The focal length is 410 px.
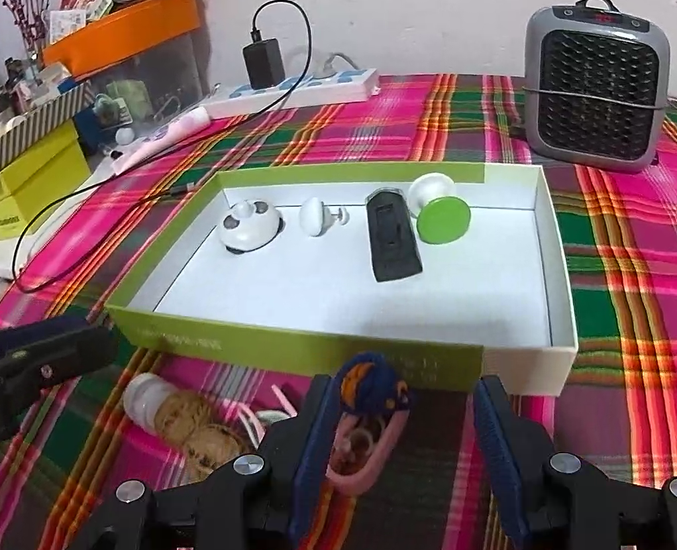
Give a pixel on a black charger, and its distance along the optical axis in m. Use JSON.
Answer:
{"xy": [261, 61], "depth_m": 0.494}

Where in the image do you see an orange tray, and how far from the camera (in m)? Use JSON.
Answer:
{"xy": [123, 27], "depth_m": 0.457}

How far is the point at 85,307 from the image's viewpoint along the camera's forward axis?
279mm

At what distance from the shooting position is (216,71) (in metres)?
0.681

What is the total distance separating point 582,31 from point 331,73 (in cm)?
35.4

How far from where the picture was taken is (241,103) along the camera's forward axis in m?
0.520

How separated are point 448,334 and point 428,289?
0.110 feet

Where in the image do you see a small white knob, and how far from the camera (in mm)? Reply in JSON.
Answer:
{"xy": [318, 217], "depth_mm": 261}

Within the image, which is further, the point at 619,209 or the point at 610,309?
the point at 619,209

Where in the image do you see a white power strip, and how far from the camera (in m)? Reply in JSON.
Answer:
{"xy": [305, 92], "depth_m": 0.487}

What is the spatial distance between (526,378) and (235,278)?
184 millimetres

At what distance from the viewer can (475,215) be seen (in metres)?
0.257

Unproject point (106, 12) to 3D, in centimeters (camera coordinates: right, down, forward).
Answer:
(-36.3, -38.3, 44.1)

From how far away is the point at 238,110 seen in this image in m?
0.527

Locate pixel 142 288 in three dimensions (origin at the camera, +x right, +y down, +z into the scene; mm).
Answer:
(-125, 8, 238)

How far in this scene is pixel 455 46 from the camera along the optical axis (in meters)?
0.534

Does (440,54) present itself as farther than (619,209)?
Yes

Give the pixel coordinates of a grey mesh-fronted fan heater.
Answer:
(597,87)

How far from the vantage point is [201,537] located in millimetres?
58

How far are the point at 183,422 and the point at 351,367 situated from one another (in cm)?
8.1

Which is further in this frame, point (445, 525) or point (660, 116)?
point (660, 116)

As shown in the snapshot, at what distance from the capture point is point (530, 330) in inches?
7.21
